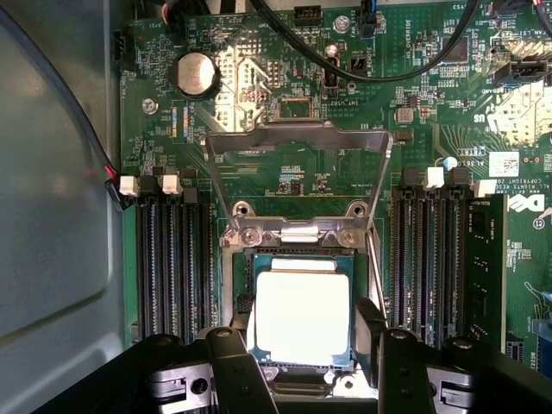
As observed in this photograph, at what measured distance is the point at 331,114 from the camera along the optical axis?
0.535 ft

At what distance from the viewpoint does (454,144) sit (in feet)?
0.520

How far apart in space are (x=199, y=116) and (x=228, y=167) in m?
0.030

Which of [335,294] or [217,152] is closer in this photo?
[217,152]

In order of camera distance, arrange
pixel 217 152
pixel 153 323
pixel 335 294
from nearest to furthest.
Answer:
1. pixel 217 152
2. pixel 335 294
3. pixel 153 323

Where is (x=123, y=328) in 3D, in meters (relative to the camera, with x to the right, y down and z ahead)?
(-0.079, 0.061, 0.175)

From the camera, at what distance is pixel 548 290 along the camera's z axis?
0.157 metres

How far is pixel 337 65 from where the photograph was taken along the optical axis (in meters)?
0.148

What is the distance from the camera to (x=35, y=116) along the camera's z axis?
121 millimetres

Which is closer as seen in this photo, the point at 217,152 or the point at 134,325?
the point at 217,152

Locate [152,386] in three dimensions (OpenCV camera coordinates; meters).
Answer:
(-0.032, 0.045, 0.086)

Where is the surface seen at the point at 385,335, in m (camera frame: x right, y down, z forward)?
(0.034, 0.039, 0.106)

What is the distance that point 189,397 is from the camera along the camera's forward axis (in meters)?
0.093

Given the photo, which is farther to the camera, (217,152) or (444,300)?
(444,300)

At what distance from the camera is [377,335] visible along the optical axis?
0.364ft

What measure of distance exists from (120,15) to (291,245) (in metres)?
0.143

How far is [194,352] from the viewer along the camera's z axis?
9.7 cm

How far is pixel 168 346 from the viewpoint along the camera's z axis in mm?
96

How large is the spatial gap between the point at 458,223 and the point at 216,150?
0.115 metres

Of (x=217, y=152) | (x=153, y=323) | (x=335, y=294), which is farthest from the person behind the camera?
(x=153, y=323)

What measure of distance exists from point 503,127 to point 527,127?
11 millimetres
